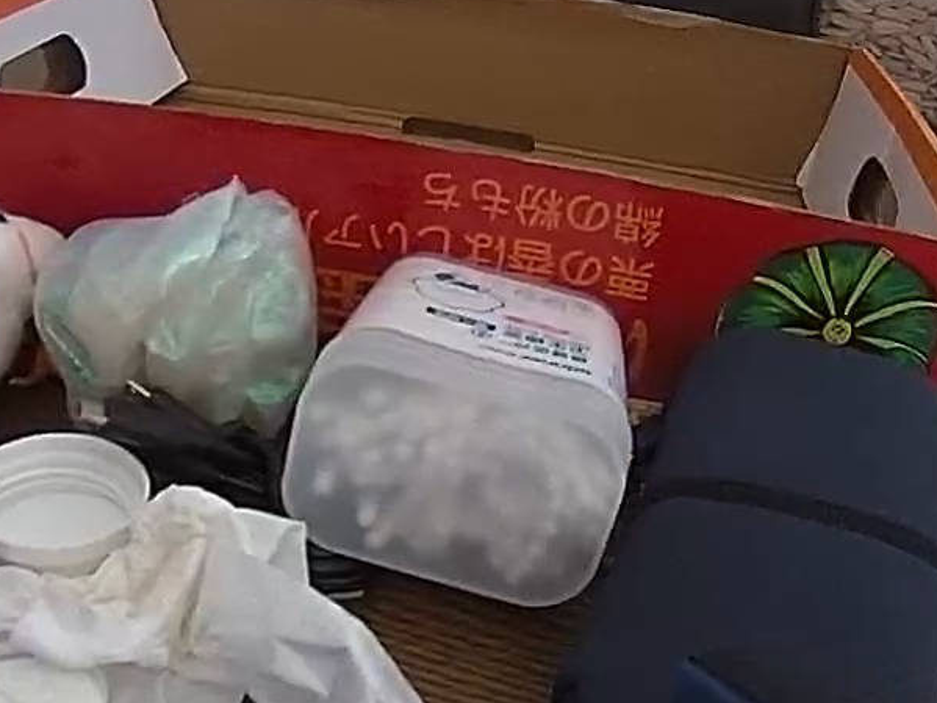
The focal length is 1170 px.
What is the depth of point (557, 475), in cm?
21.6
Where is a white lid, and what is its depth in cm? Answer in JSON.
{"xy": [53, 498], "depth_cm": 24.2}
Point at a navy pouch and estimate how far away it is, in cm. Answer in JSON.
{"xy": [781, 584], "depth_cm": 19.5}
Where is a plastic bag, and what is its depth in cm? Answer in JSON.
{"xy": [186, 302], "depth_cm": 25.5}
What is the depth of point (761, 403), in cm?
23.6
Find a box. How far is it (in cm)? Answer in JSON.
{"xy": [452, 209], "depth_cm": 28.2}
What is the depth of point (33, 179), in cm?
30.8
